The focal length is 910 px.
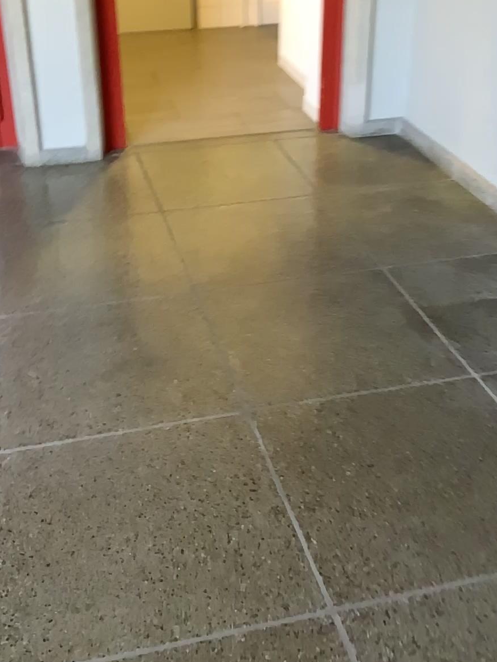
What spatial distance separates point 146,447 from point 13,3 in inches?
92.1

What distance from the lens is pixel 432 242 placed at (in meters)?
3.38

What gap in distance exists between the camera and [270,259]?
129 inches

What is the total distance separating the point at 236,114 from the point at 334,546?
3.04m

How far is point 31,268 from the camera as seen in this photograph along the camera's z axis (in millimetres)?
3211

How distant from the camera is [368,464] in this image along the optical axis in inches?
91.1

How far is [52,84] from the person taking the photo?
12.9 ft

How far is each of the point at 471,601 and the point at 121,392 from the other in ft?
3.64

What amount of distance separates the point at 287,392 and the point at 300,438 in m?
0.21

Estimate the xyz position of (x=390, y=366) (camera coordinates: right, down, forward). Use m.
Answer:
(0.41, 0.10, 2.68)

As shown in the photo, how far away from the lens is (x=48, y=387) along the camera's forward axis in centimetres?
260

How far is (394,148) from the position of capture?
4.24 meters

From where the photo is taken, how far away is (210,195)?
3.77 m

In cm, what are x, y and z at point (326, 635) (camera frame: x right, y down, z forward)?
(15, 60, 187)

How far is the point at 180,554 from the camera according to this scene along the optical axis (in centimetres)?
206

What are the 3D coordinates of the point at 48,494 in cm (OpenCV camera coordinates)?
(-48, 39, 223)
